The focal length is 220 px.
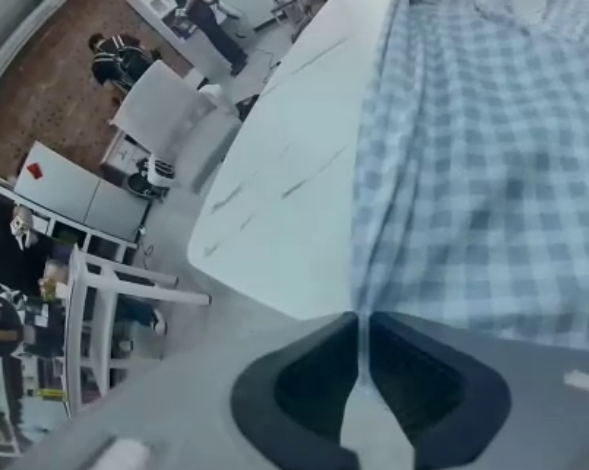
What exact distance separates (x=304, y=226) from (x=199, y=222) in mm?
160

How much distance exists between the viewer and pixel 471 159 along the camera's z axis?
108 millimetres

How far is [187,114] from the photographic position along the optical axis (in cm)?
124.5

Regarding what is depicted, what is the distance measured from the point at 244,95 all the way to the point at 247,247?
2508mm

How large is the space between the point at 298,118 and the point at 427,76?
0.148 m

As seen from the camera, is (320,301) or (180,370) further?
(180,370)

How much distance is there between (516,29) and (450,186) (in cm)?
22.9

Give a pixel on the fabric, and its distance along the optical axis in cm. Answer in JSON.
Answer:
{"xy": [529, 130], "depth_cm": 8.9}

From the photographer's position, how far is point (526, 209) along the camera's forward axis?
89mm

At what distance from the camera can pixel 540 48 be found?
0.070 metres

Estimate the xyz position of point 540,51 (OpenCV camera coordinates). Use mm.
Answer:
(201, -158, 71)

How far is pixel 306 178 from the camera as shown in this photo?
0.659 ft

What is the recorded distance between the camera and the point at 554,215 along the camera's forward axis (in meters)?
0.076

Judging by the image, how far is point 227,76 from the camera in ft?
9.278

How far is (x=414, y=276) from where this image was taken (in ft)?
0.375

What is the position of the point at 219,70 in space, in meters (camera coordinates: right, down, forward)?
(-1.329, -2.497, 2.999)

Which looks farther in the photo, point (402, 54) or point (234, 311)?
point (234, 311)
